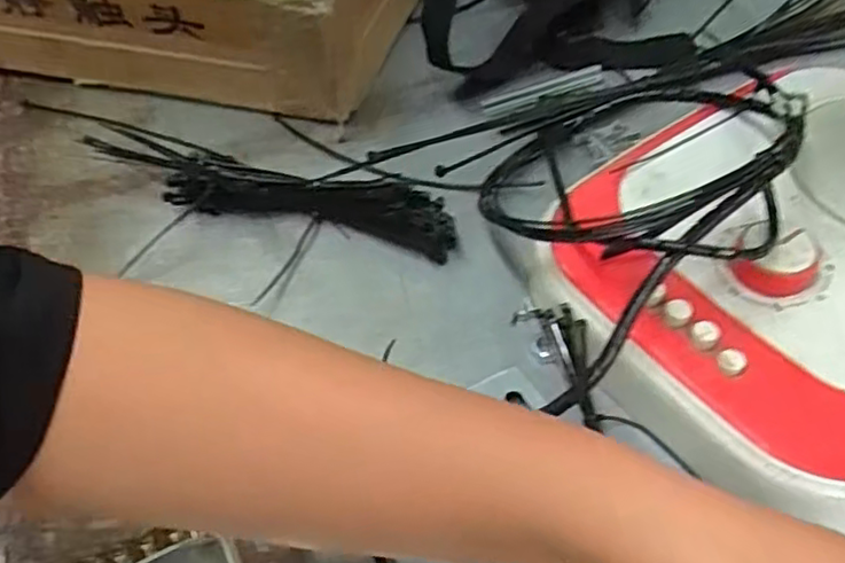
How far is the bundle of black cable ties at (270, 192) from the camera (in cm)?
48.9
